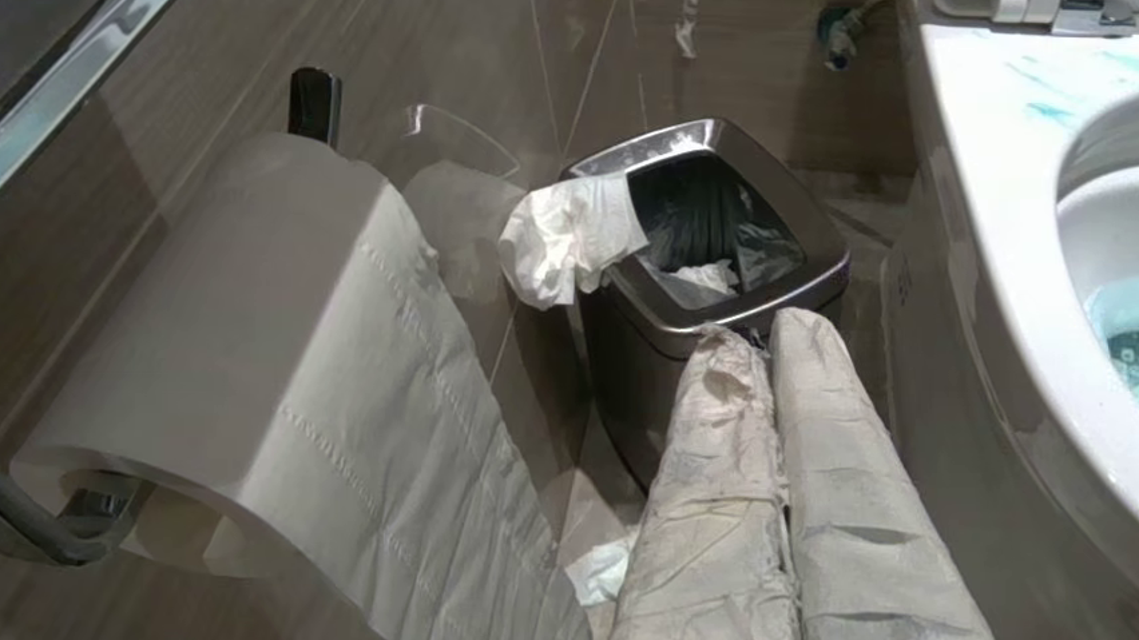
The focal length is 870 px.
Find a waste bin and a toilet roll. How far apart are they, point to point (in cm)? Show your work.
Waste bin: pixel (742, 258), depth ≈ 79.9 cm
Toilet roll: pixel (280, 389), depth ≈ 20.8 cm
Difference in the image plane ≈ 19.4 cm
Depth difference = 79.9 - 20.8 = 59.1 cm
Distance = sqrt(difference in the image plane^2 + depth difference^2) = sqrt(19.4^2 + 59.1^2) = 62.2 cm
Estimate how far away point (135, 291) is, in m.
0.22
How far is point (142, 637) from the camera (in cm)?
30.2
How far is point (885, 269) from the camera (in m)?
1.05
